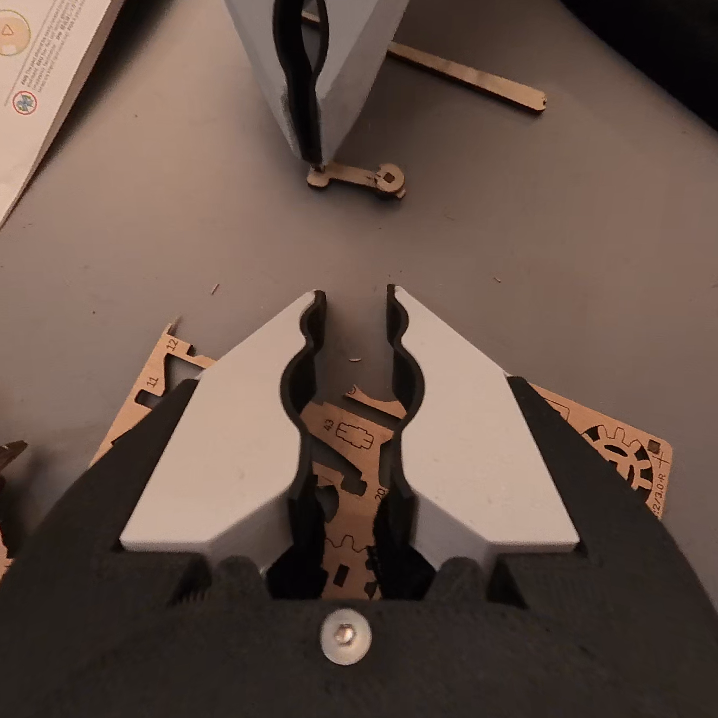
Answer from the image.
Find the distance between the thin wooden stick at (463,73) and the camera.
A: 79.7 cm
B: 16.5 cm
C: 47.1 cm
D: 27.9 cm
B
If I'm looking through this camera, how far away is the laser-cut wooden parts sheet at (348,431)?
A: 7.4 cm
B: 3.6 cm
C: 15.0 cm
C
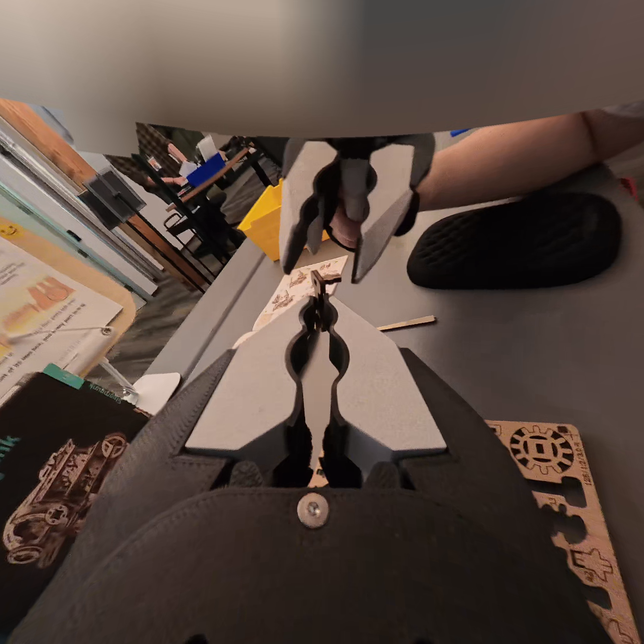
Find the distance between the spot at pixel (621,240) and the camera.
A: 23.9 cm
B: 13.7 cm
A
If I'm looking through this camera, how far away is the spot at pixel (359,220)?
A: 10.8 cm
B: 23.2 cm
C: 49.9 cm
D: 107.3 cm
B
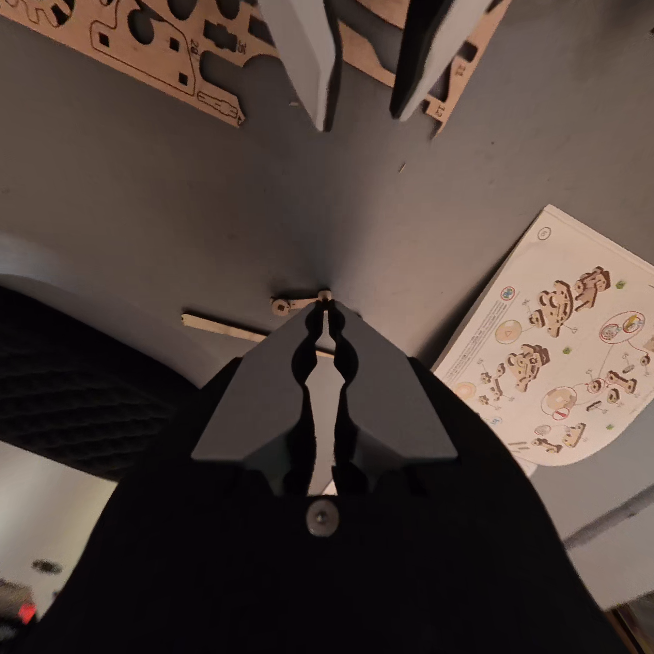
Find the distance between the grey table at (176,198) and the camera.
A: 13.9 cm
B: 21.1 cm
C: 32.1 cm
A
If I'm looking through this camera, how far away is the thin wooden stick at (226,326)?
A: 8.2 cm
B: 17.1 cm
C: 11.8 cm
B
